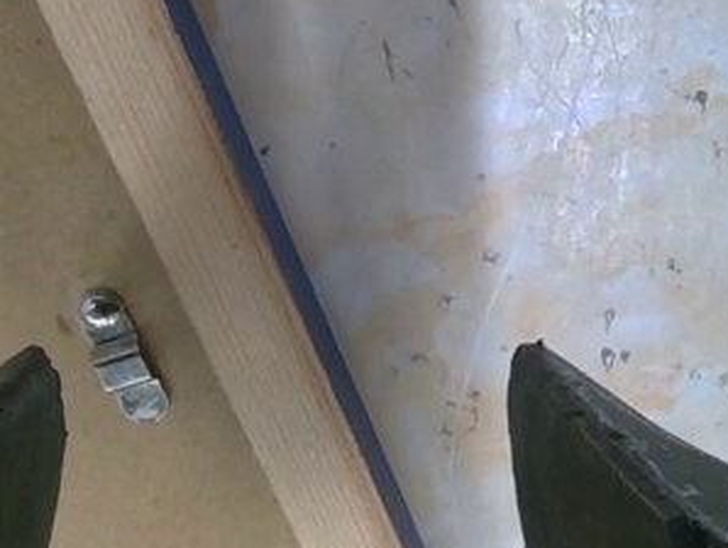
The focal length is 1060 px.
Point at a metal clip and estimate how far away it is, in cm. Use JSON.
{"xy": [128, 382], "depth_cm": 16.2}
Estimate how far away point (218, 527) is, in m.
0.179
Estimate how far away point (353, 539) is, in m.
0.167
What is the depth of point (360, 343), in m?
0.171
